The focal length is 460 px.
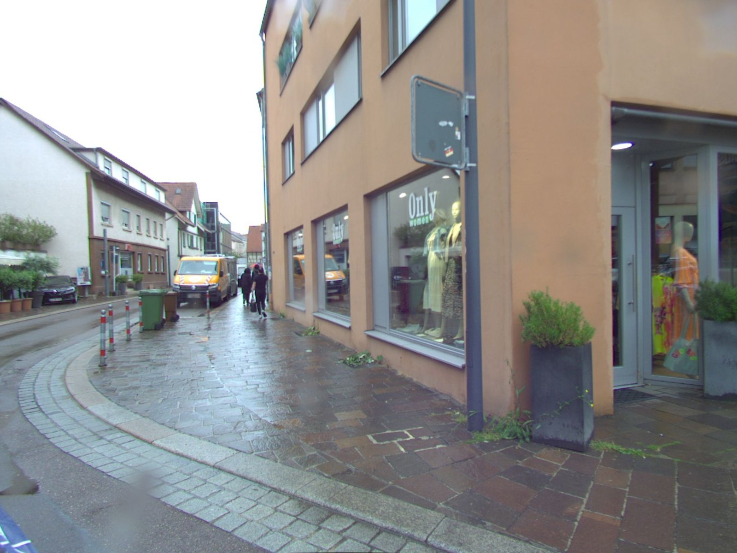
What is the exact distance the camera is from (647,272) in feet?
18.2

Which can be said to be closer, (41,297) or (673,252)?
(673,252)

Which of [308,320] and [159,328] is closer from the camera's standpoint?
[308,320]

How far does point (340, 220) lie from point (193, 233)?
48.0 meters

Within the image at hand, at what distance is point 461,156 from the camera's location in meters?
4.22

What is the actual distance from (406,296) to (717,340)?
4381 mm

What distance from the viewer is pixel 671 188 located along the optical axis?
5.31 metres

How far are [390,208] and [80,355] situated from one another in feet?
21.0

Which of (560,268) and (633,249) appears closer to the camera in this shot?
(560,268)

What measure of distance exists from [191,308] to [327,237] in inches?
446

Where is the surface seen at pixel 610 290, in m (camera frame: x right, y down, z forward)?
(2.27, 0.13, 4.42)

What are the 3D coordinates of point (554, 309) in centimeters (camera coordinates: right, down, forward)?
(153, 27, 385)

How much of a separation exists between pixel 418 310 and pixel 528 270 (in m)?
3.47

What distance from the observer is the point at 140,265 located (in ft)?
113

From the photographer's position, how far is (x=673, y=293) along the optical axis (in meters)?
5.38

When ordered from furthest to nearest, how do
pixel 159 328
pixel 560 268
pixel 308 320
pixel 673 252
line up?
pixel 159 328, pixel 308 320, pixel 673 252, pixel 560 268

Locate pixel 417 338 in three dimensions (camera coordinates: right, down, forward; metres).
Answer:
(0.65, 0.81, 6.21)

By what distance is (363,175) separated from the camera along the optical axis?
759cm

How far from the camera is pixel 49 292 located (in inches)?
842

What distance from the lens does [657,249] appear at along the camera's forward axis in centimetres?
549

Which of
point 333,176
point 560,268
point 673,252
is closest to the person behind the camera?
point 560,268

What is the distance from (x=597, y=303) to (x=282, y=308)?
12.3 m

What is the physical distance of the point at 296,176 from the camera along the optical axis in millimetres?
12582
